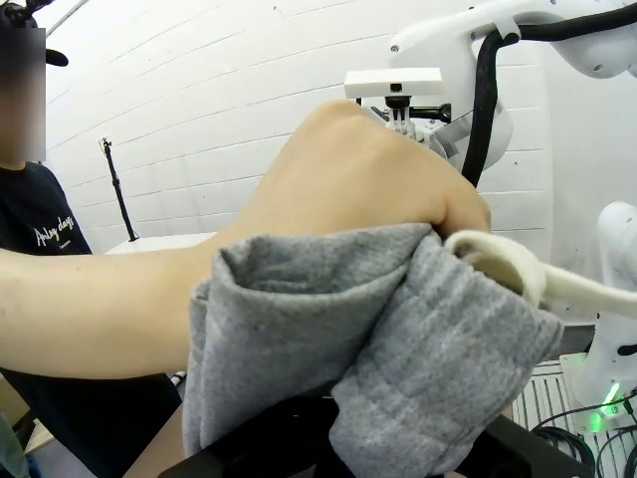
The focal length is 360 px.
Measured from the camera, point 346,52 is 1.5m away.
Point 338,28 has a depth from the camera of 1.4m.
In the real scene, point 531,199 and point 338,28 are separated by 1.2m, point to point.
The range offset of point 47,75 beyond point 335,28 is 0.5m.
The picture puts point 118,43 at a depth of 1.7m.
